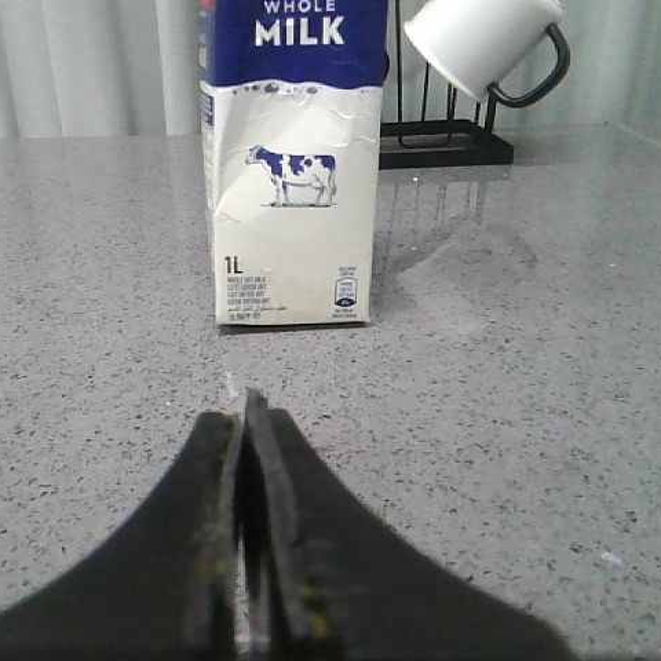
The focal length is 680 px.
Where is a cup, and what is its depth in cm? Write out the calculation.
Pixel: (473, 40)
Endpoints: (420, 53), (569, 53)
Size in pixels = 569 - 420 = 149 px
Real size: about 10.8 cm
Depth = focal length * real size / size in pixels = 680 * 10.8 / 149 = 49.3 cm
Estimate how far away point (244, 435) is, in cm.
10.5
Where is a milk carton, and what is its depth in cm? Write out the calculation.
Pixel: (295, 68)
Endpoints: (204, 162), (376, 162)
Size in pixels = 376 - 204 = 172 px
Real size: about 7.3 cm
Depth = focal length * real size / size in pixels = 680 * 7.3 / 172 = 28.9 cm
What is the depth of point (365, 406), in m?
0.266
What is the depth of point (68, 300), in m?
0.366
